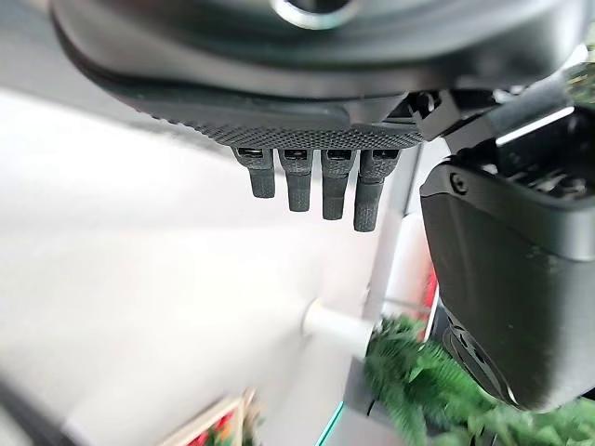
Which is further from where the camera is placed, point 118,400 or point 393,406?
point 393,406

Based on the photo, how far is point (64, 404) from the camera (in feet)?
2.11

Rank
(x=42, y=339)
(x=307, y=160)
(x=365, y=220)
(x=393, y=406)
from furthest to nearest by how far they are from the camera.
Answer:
(x=393, y=406) → (x=42, y=339) → (x=365, y=220) → (x=307, y=160)

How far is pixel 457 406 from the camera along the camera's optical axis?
1.19 m

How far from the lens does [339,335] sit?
66.60 inches

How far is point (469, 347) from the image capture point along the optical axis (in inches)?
3.35

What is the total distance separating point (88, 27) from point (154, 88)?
0.040 feet

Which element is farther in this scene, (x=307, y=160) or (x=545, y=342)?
(x=307, y=160)

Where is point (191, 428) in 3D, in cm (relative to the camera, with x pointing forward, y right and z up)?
(99.7, -42.9, -68.5)

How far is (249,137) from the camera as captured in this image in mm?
87

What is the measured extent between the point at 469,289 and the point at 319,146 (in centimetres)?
5.8

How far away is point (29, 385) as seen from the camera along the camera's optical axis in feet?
1.88

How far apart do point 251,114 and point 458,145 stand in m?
0.04

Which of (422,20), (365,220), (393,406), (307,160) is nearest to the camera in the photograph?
(422,20)

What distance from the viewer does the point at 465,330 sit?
8.3cm

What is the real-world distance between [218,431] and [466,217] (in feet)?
4.29

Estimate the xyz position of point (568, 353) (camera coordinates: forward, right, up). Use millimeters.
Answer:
(60, 54, -25)

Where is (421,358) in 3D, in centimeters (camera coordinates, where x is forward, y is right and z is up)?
(135.5, 51.7, -59.2)

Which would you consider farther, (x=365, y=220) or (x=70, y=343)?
(x=70, y=343)

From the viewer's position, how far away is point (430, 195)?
0.246ft

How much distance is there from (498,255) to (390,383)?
4.927ft

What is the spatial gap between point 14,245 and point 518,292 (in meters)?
0.74

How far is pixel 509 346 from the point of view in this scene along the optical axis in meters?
0.07
